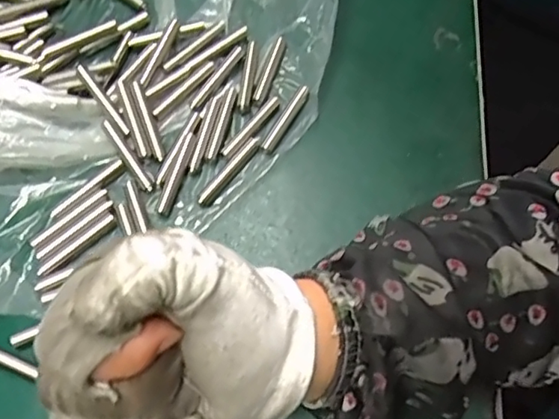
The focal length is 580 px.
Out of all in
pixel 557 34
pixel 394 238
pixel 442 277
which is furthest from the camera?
pixel 557 34

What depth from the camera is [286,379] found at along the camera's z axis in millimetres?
205

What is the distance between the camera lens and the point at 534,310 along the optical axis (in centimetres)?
23.2

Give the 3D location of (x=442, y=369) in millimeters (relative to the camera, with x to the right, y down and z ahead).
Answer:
(59, 58, 210)

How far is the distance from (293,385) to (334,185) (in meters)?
0.144

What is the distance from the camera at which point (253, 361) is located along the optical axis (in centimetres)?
19.2

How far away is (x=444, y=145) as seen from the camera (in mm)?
339

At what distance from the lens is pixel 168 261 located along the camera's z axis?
0.168m

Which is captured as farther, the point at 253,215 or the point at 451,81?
the point at 451,81

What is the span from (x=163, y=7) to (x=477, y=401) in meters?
0.299

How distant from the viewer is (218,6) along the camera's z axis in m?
0.372

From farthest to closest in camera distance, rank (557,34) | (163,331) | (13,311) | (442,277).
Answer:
(557,34)
(13,311)
(442,277)
(163,331)

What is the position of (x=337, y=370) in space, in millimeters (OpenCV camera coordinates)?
(21, 60, 217)

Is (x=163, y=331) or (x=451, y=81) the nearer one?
(x=163, y=331)

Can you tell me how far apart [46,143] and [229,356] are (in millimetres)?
196

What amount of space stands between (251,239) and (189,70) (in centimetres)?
11.3

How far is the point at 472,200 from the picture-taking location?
0.847 feet

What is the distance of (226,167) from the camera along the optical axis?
1.091 feet

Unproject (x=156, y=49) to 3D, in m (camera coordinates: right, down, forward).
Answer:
(-0.075, -0.098, 0.356)

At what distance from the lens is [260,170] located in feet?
1.085

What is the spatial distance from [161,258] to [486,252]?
135 millimetres

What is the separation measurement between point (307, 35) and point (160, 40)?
9.0 cm

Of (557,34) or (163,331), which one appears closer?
(163,331)
